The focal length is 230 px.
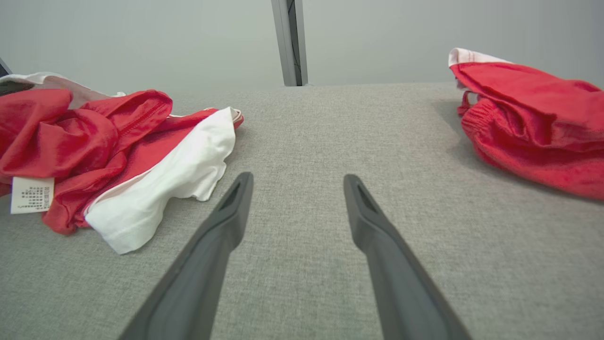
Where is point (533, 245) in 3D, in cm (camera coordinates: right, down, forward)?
(14.3, 4.9, 13.5)

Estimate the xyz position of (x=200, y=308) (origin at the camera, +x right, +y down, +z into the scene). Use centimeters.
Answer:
(-2.5, 3.5, 5.6)

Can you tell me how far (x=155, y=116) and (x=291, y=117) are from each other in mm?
146

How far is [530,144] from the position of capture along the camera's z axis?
157mm

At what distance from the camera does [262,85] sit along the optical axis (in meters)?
0.68

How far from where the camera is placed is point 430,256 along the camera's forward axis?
13.7cm

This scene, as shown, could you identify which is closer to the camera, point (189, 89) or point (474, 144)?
point (474, 144)

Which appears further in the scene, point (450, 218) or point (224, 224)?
point (450, 218)

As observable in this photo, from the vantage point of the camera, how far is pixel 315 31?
580 millimetres

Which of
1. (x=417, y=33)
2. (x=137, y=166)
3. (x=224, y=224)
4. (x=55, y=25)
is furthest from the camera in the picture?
(x=55, y=25)

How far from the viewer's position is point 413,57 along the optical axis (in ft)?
1.91

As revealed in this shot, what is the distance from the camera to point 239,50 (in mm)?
628

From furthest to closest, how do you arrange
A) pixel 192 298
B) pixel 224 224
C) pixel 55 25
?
pixel 55 25 → pixel 224 224 → pixel 192 298

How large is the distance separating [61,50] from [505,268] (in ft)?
3.65

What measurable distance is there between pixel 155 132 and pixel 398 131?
0.26 metres

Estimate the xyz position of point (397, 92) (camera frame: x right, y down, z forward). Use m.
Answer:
(0.133, -0.103, 0.318)

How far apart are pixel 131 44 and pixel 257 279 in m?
0.81

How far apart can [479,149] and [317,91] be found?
23.0 cm

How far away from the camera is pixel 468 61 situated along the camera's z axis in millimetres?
229

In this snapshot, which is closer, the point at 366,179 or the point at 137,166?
the point at 366,179

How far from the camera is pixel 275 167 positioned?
0.21 m

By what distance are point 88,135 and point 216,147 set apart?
0.398 ft

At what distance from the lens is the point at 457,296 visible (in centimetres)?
12.1
